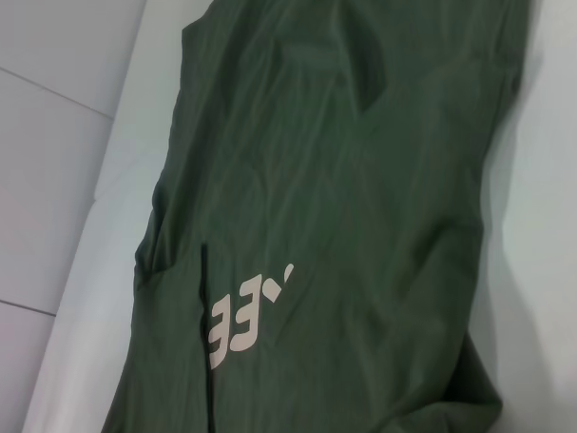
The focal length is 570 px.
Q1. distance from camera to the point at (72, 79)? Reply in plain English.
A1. From where the picture was taken, the point at (72, 79) is about 108.4 cm away.

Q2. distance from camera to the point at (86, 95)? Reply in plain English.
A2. From where the picture was taken, the point at (86, 95) is about 109.2 cm away.

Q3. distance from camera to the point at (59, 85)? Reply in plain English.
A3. From where the picture was taken, the point at (59, 85) is about 106.6 cm away.

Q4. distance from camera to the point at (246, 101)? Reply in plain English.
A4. From where the picture was taken, the point at (246, 101) is about 55.4 cm away.

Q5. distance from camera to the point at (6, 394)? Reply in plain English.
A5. From where the picture was taken, the point at (6, 394) is about 89.3 cm away.

